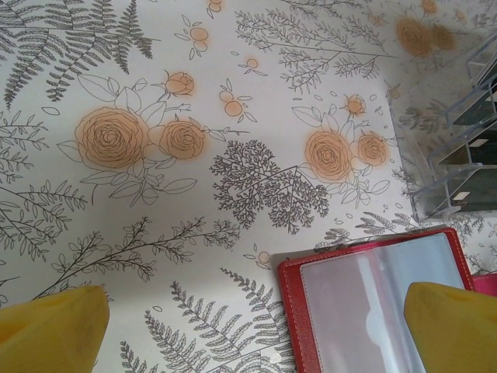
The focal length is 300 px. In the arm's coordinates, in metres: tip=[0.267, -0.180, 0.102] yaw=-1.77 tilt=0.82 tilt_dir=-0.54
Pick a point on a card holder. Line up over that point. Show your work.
Card holder: at (373, 311)
Where the gripper would land: (204, 291)
Offset right in the image ≈ 0.109 m
Offset up in the image ≈ -0.016 m
Image right, in the arm's axes = (cos(yaw), sin(yaw)) = (cos(-1.77), sin(-1.77)) = (-0.198, -0.980)
Image up, in the arm's axes = (-sin(yaw), cos(yaw)) = (0.980, -0.198)
Move = offset right * image right + offset up * image up = 0.109 * (-0.198, -0.980) + (-0.016) * (0.980, -0.198) = (-0.037, -0.104) m
Goal = tip + move = (0.267, -0.180) + (-0.037, -0.104) = (0.230, -0.284) m
Length of the move = sqrt((-0.037)^2 + (-0.104)^2) = 0.110 m
Lined up before moving (within 0.02 m)? 0.110 >= 0.02, so no
